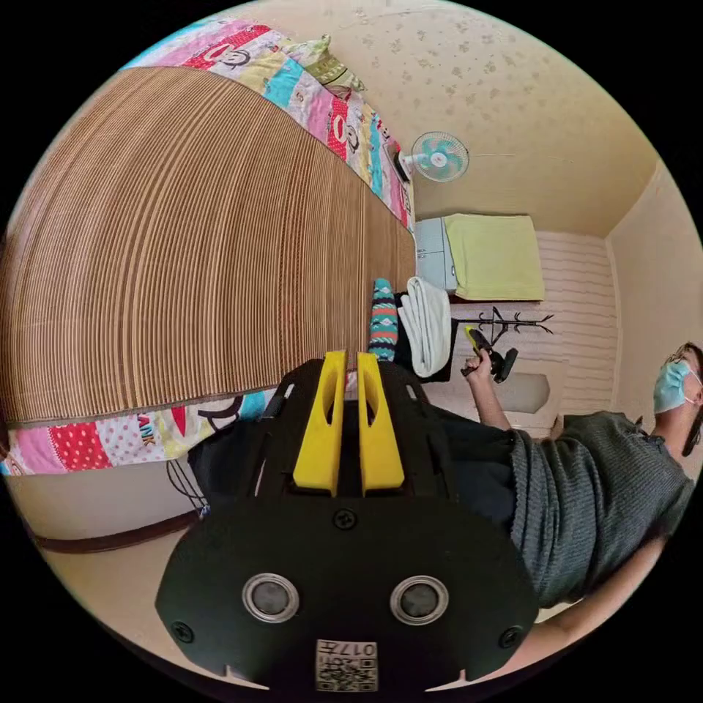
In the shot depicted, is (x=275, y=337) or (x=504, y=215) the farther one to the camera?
(x=504, y=215)

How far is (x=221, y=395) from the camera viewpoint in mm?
329

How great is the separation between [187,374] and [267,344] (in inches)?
7.05

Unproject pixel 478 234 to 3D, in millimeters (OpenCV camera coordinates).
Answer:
(1285, -1289, 1690)

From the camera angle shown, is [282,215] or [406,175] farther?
[406,175]

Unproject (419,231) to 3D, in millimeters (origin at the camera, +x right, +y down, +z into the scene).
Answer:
(716, -1402, 1955)

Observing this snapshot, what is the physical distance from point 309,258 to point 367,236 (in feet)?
1.18

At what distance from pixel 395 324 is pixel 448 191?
170.8cm

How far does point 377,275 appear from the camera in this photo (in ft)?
2.66

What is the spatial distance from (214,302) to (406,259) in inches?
41.02

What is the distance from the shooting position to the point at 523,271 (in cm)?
158.3

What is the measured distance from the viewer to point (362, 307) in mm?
726

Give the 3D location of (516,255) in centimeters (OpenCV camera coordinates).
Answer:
(166.5, -105.9, 157.7)

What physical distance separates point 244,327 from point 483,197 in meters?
2.28

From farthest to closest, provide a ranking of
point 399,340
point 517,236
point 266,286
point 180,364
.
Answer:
point 517,236, point 399,340, point 266,286, point 180,364

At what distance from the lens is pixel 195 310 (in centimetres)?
29.1

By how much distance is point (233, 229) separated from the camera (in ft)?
1.06

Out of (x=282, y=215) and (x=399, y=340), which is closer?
(x=282, y=215)

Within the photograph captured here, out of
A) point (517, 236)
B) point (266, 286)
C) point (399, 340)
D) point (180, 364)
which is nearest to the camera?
point (180, 364)

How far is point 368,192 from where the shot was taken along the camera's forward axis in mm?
727

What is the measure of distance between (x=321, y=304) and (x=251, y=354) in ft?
0.81

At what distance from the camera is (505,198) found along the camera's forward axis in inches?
50.36

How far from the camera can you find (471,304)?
209.6cm
